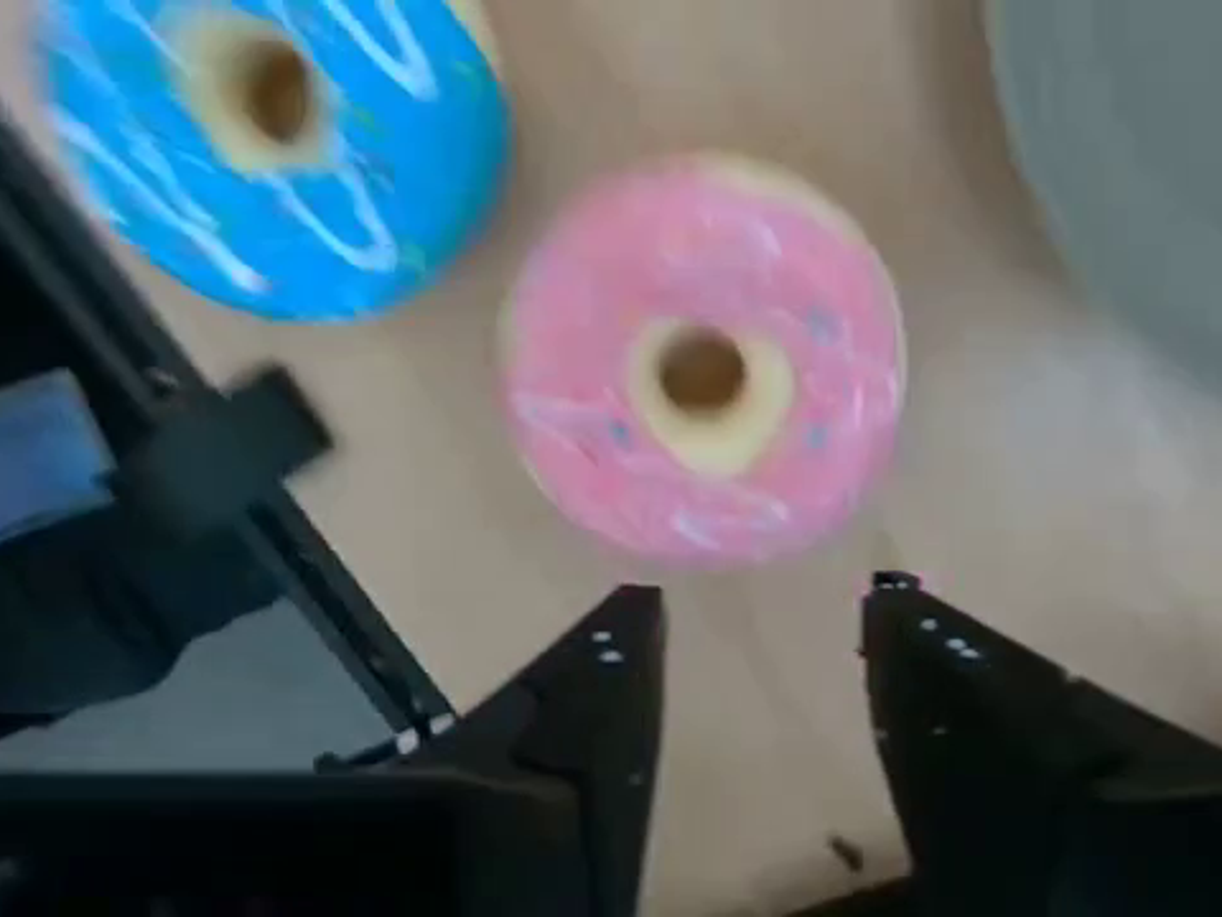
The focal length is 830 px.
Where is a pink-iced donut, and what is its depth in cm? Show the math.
Location: (706, 347)
Edges: (703, 156), (703, 564)
Apparent span = 564 - 156 = 408 px
Actual span ≈ 8.5 cm
Distance from the camera = focal length * actual span / apparent span = 830 * 8.5 / 408 = 17.3 cm
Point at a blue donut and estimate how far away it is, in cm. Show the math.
Location: (304, 243)
Edges: (67, 160), (505, 160)
Apparent span = 505 - 67 = 438 px
Actual span ≈ 7.9 cm
Distance from the camera = focal length * actual span / apparent span = 830 * 7.9 / 438 = 15.0 cm
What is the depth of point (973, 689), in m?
0.073
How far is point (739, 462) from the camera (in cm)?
17.4
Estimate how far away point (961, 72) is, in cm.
15.9
